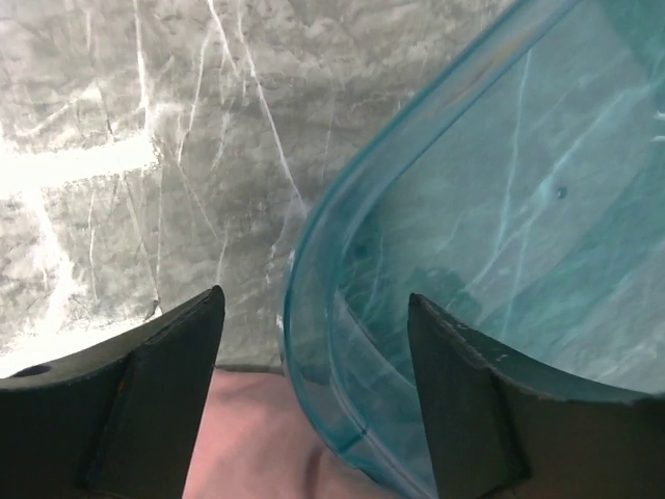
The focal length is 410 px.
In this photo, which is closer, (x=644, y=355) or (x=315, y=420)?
(x=315, y=420)

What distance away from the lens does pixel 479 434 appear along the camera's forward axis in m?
0.079

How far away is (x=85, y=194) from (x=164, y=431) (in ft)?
0.407

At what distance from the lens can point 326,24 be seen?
0.189m

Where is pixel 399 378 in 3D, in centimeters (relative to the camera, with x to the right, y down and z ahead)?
(4.2, 7.8, 25.0)

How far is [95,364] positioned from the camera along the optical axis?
0.262 ft

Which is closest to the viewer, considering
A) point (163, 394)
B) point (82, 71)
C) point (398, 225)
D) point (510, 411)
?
point (510, 411)

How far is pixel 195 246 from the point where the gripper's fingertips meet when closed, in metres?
0.079

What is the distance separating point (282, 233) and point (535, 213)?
158mm

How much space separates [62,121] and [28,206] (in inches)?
1.55

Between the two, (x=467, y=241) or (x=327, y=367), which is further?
(x=467, y=241)

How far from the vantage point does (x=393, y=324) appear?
23.9 centimetres

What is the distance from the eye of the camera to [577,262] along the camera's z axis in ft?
0.885

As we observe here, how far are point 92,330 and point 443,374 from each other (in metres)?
0.167

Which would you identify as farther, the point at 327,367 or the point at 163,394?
the point at 327,367

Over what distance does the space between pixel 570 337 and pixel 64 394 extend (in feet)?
1.013

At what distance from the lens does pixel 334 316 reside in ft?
0.744

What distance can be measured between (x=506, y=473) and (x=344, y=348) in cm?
16.7

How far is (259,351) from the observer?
0.219 metres

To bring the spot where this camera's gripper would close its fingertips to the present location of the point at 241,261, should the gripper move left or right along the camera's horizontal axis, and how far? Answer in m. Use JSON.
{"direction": "left", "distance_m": 0.039}

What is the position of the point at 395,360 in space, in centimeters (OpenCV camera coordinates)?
(3.9, 6.5, 24.6)

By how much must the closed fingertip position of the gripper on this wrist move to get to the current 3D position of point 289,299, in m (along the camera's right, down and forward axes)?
(-0.008, -0.002, -0.016)

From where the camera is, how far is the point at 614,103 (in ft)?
0.813

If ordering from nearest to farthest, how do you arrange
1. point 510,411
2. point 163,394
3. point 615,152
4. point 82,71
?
point 510,411
point 163,394
point 82,71
point 615,152

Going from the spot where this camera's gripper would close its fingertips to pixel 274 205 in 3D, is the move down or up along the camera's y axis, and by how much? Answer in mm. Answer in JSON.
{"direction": "up", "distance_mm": 41}

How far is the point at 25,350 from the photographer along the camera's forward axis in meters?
0.185

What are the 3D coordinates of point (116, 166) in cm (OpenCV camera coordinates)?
(-9.5, -3.8, 17.8)
